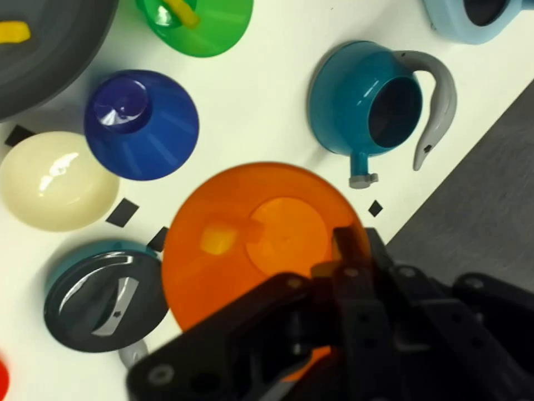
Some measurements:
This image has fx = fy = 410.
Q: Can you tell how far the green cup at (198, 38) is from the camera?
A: Approx. 0.282 meters
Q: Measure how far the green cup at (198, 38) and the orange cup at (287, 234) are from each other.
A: Approx. 0.174 meters
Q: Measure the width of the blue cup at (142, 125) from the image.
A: Approx. 0.077 meters
